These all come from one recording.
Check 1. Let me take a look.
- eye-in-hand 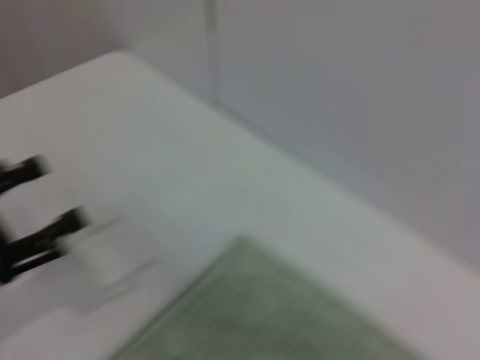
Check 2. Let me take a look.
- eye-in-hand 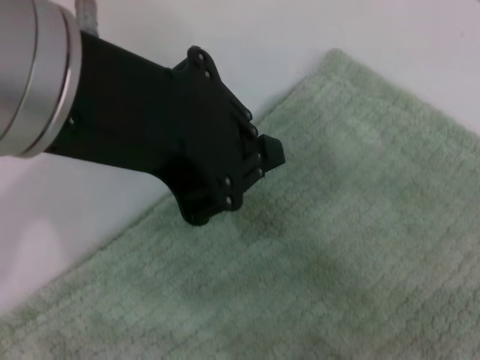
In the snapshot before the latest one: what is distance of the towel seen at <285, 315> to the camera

I'd say 42.7 centimetres.

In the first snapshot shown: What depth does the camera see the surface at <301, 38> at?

Depth: 45.5 centimetres.

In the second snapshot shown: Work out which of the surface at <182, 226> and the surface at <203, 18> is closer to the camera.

The surface at <182, 226>.

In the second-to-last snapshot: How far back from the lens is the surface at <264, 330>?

Roughly 41.8 centimetres.

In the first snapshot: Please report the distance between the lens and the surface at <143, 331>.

41.5 centimetres from the camera.

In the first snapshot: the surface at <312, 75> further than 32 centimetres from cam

yes

